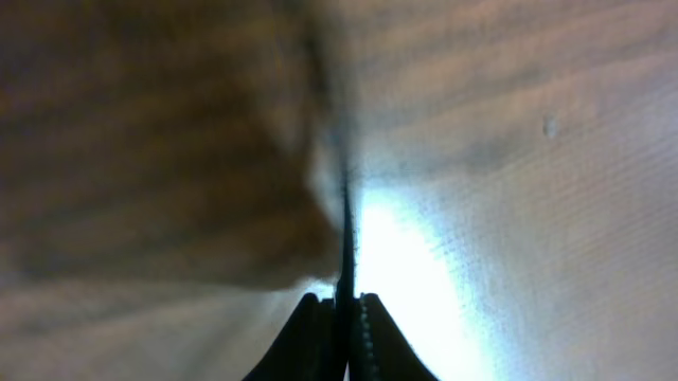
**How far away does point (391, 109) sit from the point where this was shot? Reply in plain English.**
The range from the camera to point (391, 109) is 91 mm.

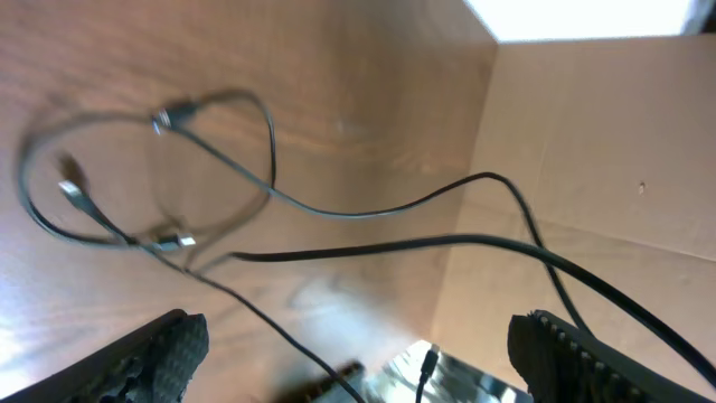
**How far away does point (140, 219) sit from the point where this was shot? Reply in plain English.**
The range from the camera to point (140, 219) is 328 mm.

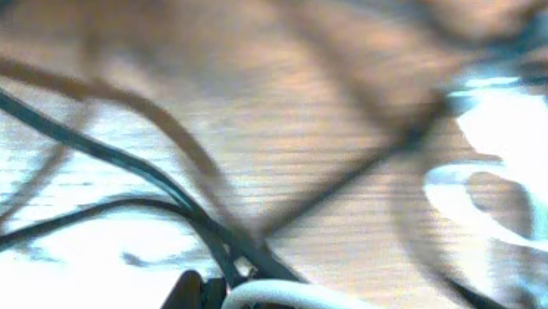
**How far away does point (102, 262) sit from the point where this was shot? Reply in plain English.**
The range from the camera to point (102, 262) is 155 mm.

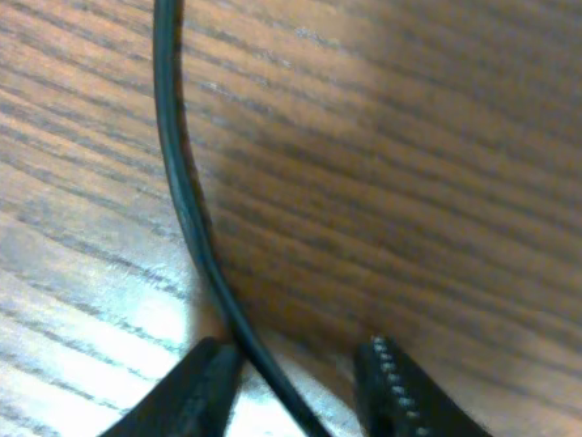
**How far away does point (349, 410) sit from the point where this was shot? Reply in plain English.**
The range from the camera to point (349, 410) is 99 mm.

